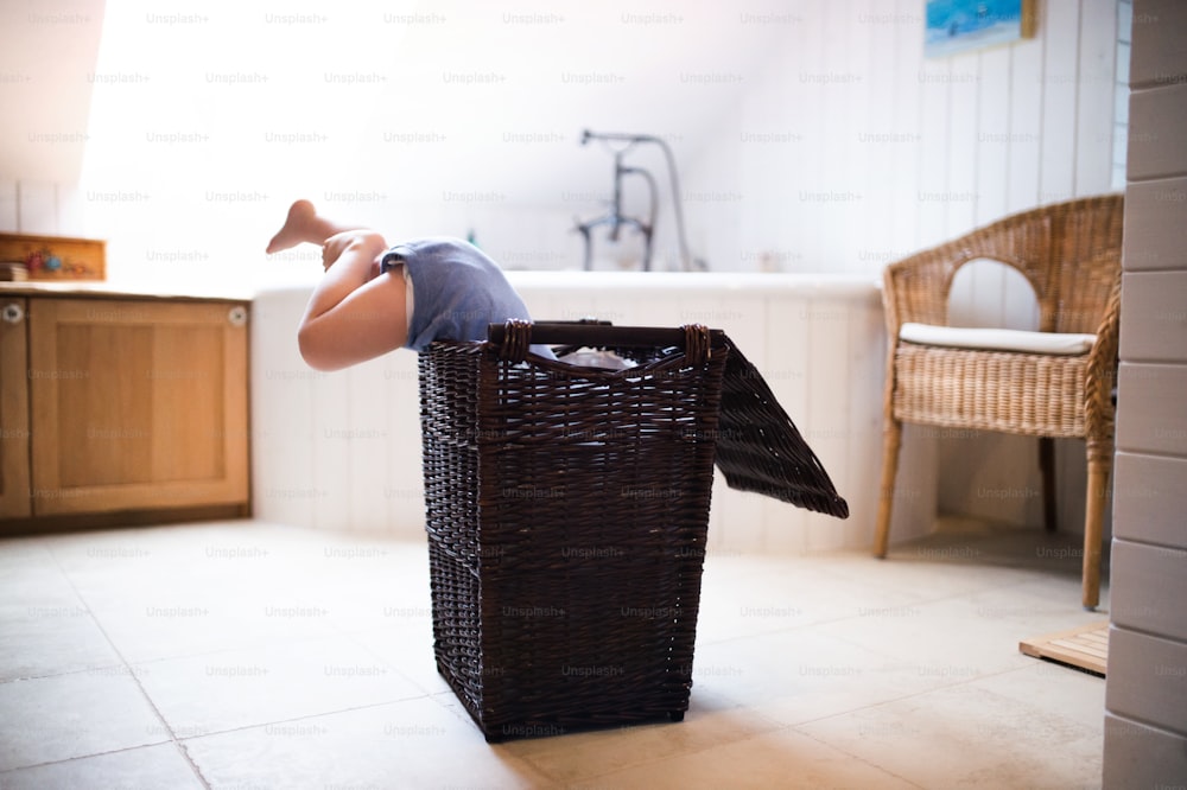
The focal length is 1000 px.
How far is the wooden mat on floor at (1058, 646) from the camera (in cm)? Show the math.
Edge pixels: (1018, 649), (1109, 628)
True size ≈ 16.7 cm
Apparent size = √((1109 − 1018)² + (649 − 628)²) = 93 px
Depth = focal length × true size ÷ apparent size = 1000 × 16.7 ÷ 93 = 179.6 cm
